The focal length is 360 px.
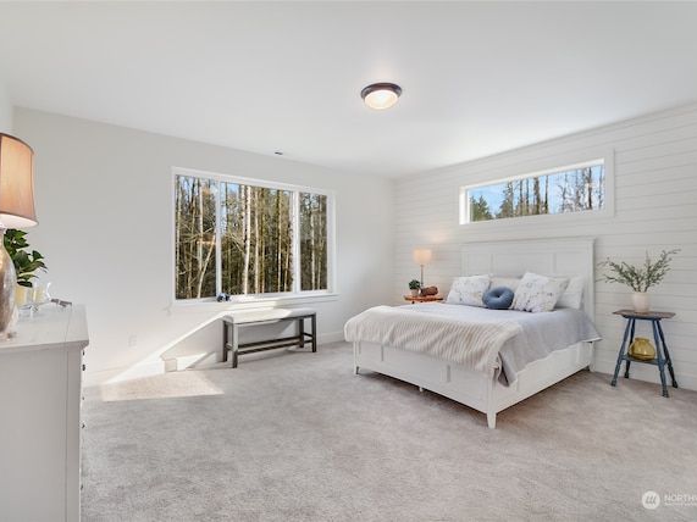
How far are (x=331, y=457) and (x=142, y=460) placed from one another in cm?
115

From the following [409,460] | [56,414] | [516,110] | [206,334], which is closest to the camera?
[56,414]

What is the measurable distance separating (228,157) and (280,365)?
2580 millimetres

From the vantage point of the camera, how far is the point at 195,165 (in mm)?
4094

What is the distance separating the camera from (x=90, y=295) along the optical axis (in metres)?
3.41

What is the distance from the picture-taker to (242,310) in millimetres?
4443

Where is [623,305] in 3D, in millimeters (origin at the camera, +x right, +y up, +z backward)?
(2815, -458, -3722)

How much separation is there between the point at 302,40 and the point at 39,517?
2665mm

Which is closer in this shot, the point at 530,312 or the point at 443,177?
the point at 530,312

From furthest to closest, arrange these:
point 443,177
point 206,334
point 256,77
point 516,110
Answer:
point 443,177 → point 206,334 → point 516,110 → point 256,77

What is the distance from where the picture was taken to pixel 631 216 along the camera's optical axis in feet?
12.1

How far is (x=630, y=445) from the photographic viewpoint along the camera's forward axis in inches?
91.4

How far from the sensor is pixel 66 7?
1.94 metres

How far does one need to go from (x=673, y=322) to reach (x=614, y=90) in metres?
2.21

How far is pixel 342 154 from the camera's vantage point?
15.3ft

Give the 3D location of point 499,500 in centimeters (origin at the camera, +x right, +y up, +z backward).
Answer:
(76, -120, -180)

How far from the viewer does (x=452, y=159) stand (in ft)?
16.0

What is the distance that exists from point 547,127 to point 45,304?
4.73 m

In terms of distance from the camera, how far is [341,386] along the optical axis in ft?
11.3

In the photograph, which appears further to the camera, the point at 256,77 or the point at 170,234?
the point at 170,234

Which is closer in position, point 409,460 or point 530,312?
point 409,460

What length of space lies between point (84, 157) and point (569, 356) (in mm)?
5076

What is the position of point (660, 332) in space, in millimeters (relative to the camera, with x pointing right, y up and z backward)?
(2847, -652, -3314)
